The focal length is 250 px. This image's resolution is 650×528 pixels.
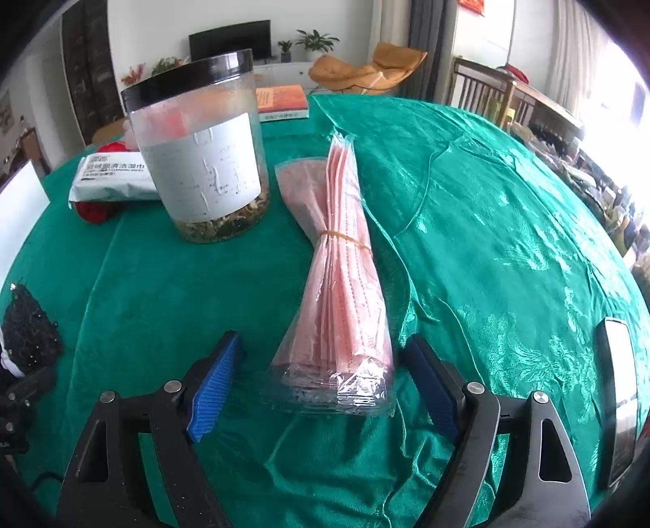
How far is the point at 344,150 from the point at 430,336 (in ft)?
0.470

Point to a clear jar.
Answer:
(203, 163)

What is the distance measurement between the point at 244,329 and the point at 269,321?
0.014 m

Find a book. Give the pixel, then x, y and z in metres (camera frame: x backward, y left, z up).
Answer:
[284,101], at (-0.315, 0.056, 0.253)

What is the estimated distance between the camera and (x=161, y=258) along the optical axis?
0.152 m

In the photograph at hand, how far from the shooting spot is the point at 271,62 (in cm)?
195.7

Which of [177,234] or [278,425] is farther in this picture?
[177,234]

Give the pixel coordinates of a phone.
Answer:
(617, 393)

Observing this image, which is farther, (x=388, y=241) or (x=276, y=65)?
(x=276, y=65)

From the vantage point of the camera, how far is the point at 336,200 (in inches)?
5.55

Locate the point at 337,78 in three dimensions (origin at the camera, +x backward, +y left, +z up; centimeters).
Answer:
(-141.7, -11.6, 137.0)

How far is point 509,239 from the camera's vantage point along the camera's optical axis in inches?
6.70

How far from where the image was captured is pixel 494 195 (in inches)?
8.26

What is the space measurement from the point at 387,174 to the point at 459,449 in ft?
0.694

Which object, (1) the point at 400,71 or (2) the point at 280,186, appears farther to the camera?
(1) the point at 400,71

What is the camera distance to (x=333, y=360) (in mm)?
86

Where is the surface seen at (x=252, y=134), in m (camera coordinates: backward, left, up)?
(-0.130, 0.041, 0.080)

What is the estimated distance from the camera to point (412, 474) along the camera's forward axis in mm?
76

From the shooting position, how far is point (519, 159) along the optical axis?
0.295m

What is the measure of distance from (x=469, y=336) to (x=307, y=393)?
0.093 m
